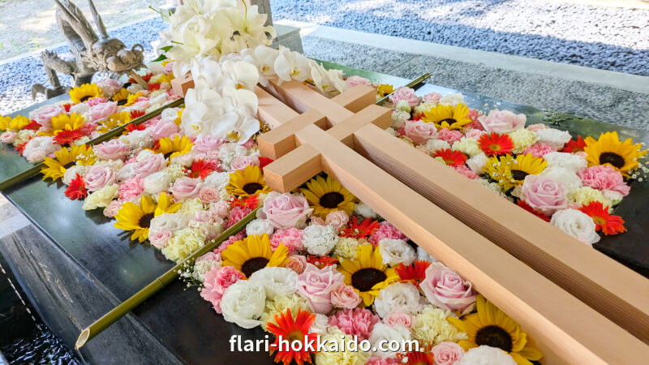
> Where along the depth axis is the white carnation seen at (276, 281), counting from the camera, in inches? Just the number.
26.4
> How far away from the viewer does the pink carnation seen at (604, 179) sit, in inches? Just the number.
30.0
> Going by actual dimensions, which is the bigger object here, the pink carnation seen at (604, 179) or the sunflower seen at (143, 215)?
sunflower
> Which is further off, the pink rose seen at (448, 289) or the sunflower seen at (143, 215)?
sunflower
> How far away from the viewer does the yellow sunflower bloom seen at (254, 255) sit, in inches? Just the number.
28.1
> Report the longest visible dimension of the white carnation seen at (276, 281). [inches] Just the number.
2.4
